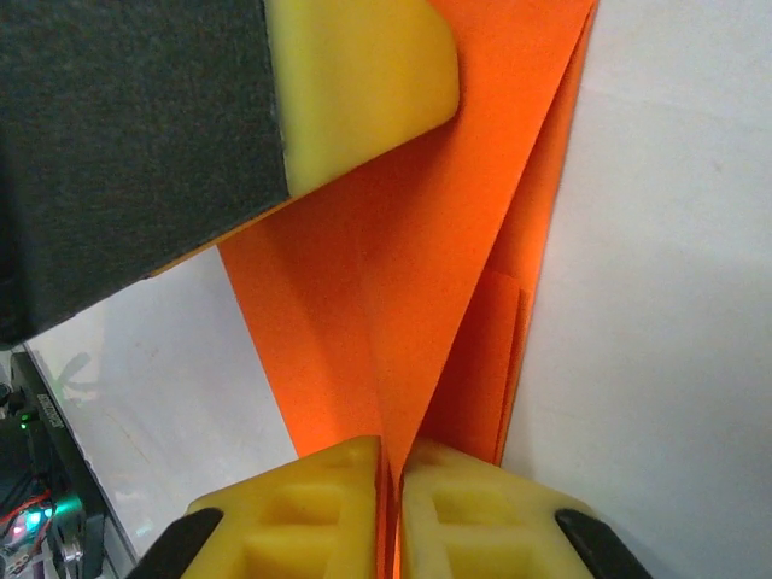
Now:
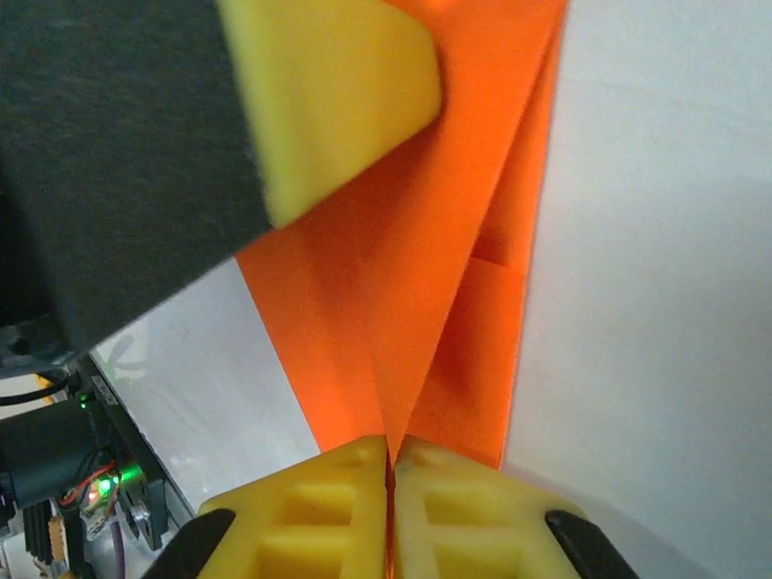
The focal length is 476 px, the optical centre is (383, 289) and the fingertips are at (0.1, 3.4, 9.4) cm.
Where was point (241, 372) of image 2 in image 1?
[213, 395]
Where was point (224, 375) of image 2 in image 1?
[193, 399]
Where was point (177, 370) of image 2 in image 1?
[137, 392]
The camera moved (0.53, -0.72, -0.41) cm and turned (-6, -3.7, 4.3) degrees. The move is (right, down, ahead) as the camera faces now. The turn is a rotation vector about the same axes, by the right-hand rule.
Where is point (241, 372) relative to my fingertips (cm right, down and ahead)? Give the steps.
Same point in image 1: (213, 395)
Lens distortion: small
With the camera's turn undone = (213, 395) rotated by (6, 3.7, -4.3) degrees = (256, 353)
Shift in y = 353 - 372 = -19 px
Pixels from centre = 353 - 289 = 64 px
Depth = (focal length * move down - pixels from centre * move ahead) / shift = (476 * (-0.72) - 64 * (-0.41)) / (-19) = (-342.72 - (-26.24)) / (-19) = -316.48 / (-19) = 16.7 cm
Right of the camera = (x - centre x) * depth / focal length = (241 - 383) * 16.7 / 476 = -5.0 cm
Down from the camera = (y - centre y) * depth / focal length = (372 - 289) * 16.7 / 476 = 2.9 cm
Offset = (right, down, depth) - fingertips = (-5.0, 2.9, 16.7) - (0.1, 3.4, 9.4) = (-5.1, -0.5, 7.3) cm
Between the fingers? no
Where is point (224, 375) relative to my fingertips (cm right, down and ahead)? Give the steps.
Same point in image 1: (193, 399)
Lens distortion: small
With the camera's turn undone = (193, 399) rotated by (6, 3.7, -4.3) degrees = (238, 358)
Shift in y = 358 - 375 = -17 px
Pixels from centre = 358 - 289 = 69 px
Depth = (focal length * move down - pixels from centre * move ahead) / shift = (476 * (-0.72) - 69 * (-0.41)) / (-17) = (-342.72 - (-28.29)) / (-17) = -314.43 / (-17) = 18.5 cm
Right of the camera = (x - centre x) * depth / focal length = (224 - 383) * 18.5 / 476 = -6.2 cm
Down from the camera = (y - centre y) * depth / focal length = (375 - 289) * 18.5 / 476 = 3.3 cm
Offset = (right, down, depth) - fingertips = (-6.2, 3.3, 18.5) - (0.1, 3.4, 9.4) = (-6.3, -0.1, 9.1) cm
Between the fingers? no
